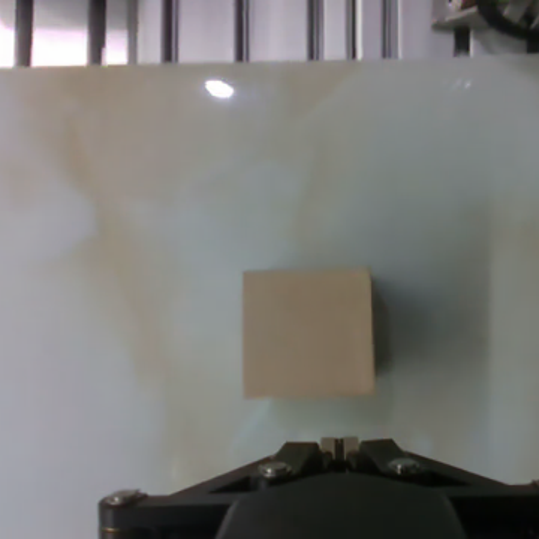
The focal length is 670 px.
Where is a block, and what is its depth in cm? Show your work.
Position in the image: (309, 316)
Opposite edges: (243, 333), (372, 333)
Span in pixels = 372 - 243 = 129 px
True span ≈ 5.8 cm
Distance from the camera = focal length · true span / span in pixels = 670 · 5.8 / 129 = 30.1 cm
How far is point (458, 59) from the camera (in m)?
0.376
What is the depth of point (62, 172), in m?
0.366
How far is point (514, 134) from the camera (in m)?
0.374
